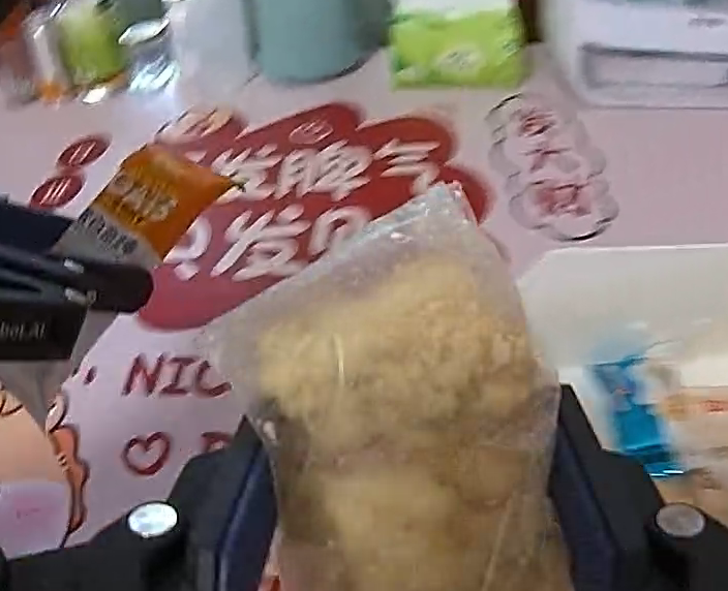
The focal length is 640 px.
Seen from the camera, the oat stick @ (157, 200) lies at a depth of 22.3 cm.
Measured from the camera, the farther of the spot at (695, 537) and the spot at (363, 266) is the spot at (363, 266).
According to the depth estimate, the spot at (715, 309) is 30.7 cm from the camera.
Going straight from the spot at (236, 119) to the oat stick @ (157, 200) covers 39.9 cm.
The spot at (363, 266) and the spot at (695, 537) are 7.1 cm apart.
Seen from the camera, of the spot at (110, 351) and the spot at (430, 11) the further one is the spot at (430, 11).
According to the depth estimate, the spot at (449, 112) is 56.7 cm from the camera.
